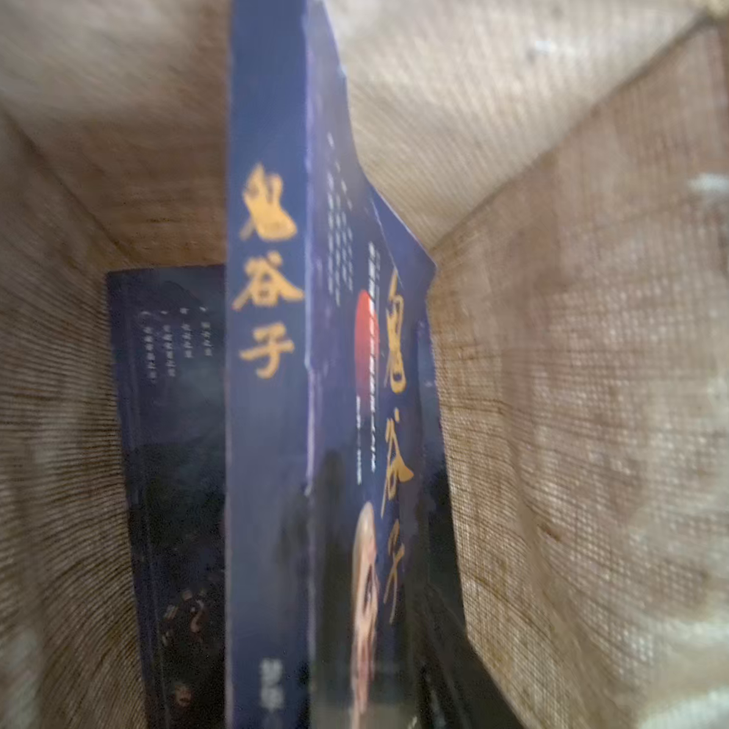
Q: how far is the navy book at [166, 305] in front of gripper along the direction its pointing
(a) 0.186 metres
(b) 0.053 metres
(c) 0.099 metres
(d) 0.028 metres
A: (c) 0.099 metres
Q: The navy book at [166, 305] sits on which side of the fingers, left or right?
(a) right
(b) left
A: (b) left
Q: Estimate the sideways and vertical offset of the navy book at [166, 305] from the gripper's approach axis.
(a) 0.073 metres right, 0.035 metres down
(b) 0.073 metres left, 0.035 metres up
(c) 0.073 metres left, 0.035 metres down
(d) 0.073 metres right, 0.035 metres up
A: (b) 0.073 metres left, 0.035 metres up
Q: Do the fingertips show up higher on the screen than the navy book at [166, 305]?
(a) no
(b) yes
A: (a) no
